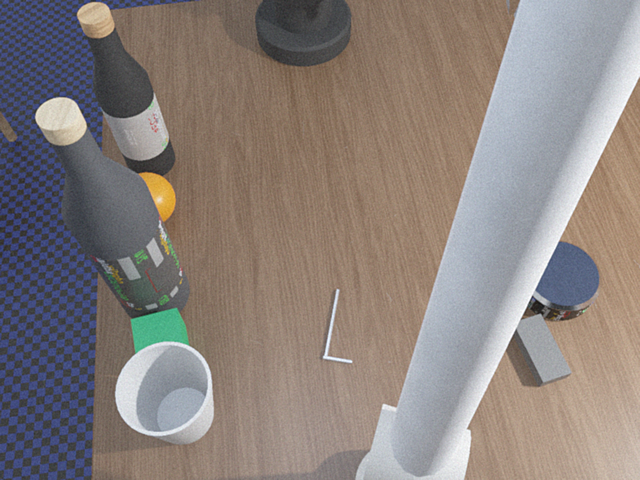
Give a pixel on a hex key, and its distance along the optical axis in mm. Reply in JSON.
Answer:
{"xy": [330, 334], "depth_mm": 689}

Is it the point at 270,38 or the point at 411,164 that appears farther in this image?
the point at 270,38

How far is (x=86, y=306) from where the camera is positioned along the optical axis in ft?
5.475

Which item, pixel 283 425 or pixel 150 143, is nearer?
pixel 283 425

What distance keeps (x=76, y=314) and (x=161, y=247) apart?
1.172m

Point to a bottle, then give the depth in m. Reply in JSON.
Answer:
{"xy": [126, 96], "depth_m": 0.672}

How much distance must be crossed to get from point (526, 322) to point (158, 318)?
38.3cm

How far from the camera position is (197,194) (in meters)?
0.784

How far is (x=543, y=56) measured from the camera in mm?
213

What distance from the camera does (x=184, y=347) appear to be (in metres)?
0.588

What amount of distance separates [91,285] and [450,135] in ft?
3.907

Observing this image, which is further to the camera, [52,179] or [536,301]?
[52,179]

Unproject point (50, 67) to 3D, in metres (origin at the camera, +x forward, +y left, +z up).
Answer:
(2.087, 0.872, 0.558)

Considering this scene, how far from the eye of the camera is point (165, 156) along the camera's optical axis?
2.550 ft

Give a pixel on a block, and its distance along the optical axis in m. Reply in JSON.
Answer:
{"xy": [541, 350], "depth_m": 0.664}

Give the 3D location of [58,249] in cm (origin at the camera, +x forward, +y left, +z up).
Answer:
(175.3, 71.3, -2.5)

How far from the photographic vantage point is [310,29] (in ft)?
2.828

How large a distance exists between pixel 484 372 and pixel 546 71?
0.184 metres

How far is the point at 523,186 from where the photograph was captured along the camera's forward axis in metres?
0.248

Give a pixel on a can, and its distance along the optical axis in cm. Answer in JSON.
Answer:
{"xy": [566, 284], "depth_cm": 68.0}

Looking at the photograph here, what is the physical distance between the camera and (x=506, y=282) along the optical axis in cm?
28.7
